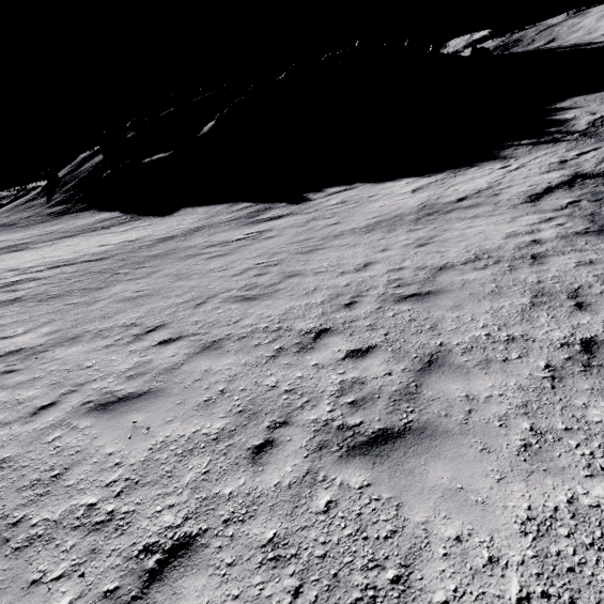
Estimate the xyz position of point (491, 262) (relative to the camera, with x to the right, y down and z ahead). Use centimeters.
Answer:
(469, -97, 842)

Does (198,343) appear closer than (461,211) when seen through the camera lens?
Yes

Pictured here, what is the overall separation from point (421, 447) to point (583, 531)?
1436mm

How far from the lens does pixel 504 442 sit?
3.59 metres

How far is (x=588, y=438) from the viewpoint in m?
3.45

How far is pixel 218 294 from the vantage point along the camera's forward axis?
966 centimetres

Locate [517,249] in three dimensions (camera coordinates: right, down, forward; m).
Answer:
(5.69, -1.36, 8.95)

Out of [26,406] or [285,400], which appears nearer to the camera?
[285,400]

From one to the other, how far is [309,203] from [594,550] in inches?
838

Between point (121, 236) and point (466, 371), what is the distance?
2465cm

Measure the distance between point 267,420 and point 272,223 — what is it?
15290mm

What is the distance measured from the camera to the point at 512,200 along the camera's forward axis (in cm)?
1349

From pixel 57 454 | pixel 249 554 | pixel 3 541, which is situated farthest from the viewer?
pixel 57 454

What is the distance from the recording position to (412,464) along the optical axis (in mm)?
3517

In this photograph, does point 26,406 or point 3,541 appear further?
point 26,406

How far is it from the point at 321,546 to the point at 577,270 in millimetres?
7629

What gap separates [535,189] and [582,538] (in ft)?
49.2

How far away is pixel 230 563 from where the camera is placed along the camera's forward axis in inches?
114

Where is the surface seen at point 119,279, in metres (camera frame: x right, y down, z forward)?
(-6.92, -0.82, 13.15)

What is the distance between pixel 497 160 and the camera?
19.9m

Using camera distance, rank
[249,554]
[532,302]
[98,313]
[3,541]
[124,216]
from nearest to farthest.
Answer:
[249,554]
[3,541]
[532,302]
[98,313]
[124,216]

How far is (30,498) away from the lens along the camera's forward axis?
12.9ft

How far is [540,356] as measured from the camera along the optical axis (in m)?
4.80
